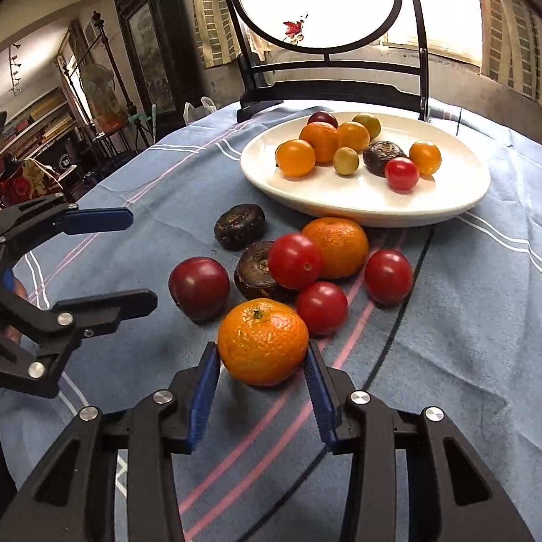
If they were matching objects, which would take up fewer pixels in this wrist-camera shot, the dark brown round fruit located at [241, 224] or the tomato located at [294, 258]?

the dark brown round fruit

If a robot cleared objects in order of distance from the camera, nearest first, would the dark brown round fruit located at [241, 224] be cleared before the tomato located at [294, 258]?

no

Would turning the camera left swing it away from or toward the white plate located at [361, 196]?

away from

